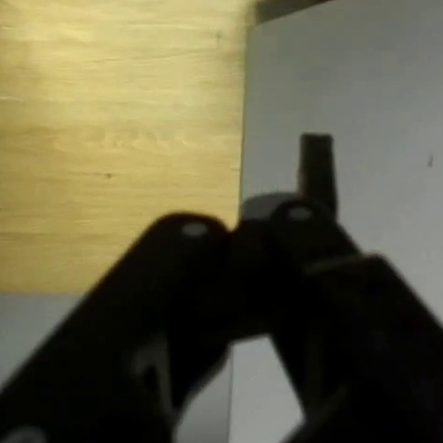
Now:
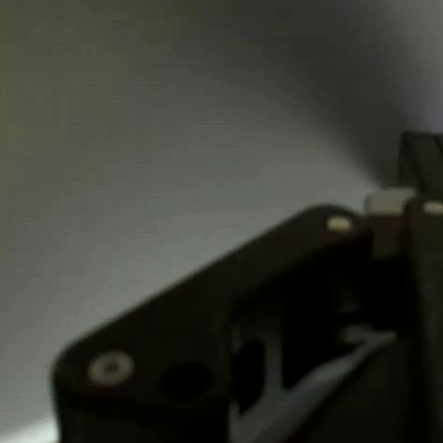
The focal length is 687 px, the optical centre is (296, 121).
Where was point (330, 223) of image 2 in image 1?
on the gripper
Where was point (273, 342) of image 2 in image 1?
on the gripper
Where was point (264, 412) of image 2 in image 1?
on the gripper
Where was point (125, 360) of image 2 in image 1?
on the gripper
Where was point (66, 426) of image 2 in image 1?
on the gripper
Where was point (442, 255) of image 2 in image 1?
on the gripper
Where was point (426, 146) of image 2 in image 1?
on the gripper
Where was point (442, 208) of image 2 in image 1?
on the gripper
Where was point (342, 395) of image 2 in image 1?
on the gripper
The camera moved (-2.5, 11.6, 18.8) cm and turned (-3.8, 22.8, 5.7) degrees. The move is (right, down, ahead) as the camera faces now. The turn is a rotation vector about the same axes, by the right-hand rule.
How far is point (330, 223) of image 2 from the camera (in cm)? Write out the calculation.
Same point in image 1: it moves with the camera, so can't triangulate
Estimated depth ≈ 11.8 cm
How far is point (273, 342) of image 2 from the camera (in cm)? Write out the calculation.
Same point in image 1: it moves with the camera, so can't triangulate
Estimated depth ≈ 10.7 cm
